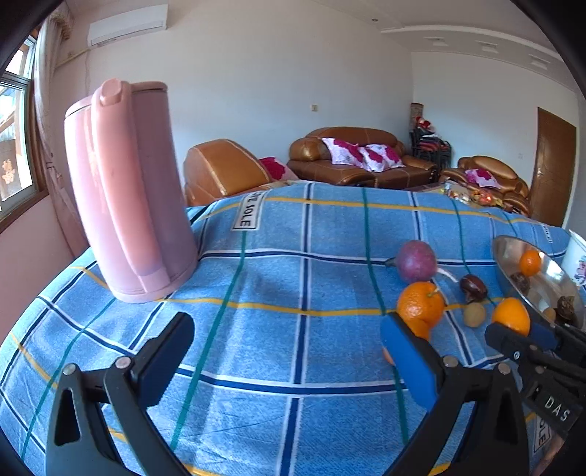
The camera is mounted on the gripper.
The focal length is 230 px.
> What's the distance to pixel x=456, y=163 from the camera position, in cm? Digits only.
295.2
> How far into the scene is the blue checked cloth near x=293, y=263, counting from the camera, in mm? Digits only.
252
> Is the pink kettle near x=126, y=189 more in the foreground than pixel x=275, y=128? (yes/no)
Yes
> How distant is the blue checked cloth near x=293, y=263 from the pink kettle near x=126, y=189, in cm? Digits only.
18.4
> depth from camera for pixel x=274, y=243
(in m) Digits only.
0.273
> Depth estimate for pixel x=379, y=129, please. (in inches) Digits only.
112.1
